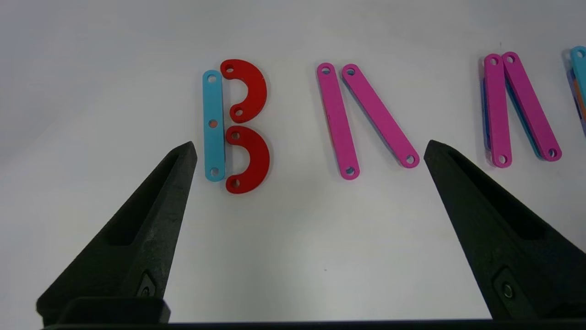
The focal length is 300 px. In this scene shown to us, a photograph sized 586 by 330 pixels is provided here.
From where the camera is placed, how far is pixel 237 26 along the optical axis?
1.132ft

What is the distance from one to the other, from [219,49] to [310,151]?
158 mm

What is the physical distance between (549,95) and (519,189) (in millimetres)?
119

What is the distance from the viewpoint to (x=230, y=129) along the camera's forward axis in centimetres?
31.2

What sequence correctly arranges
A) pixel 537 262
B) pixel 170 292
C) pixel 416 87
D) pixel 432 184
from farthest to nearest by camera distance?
pixel 416 87 > pixel 432 184 > pixel 170 292 > pixel 537 262

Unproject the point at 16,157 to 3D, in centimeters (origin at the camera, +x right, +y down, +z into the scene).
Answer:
(-28.9, -0.5, 30.9)

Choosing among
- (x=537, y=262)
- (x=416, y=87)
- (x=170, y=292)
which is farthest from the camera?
(x=416, y=87)

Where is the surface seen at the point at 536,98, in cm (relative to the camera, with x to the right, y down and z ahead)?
(27.3, -7.1, 32.3)

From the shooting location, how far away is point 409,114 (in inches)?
12.90

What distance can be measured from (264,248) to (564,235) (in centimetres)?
31.2

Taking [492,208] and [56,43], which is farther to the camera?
[56,43]

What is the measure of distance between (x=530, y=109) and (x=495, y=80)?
0.160 ft

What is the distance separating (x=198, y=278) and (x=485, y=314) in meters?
0.286

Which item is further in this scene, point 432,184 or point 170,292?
point 432,184

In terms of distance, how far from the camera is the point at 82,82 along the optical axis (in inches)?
12.90

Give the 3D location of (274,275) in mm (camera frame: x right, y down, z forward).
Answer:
(-16, 111, 291)

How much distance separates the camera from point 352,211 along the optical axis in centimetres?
30.5

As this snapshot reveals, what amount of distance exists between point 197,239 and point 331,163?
15.8 centimetres

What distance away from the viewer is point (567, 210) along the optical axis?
0.311m

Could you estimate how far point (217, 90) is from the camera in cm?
31.6

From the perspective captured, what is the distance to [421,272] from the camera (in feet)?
0.968

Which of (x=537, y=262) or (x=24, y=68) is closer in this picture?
(x=537, y=262)

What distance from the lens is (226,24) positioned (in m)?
0.346
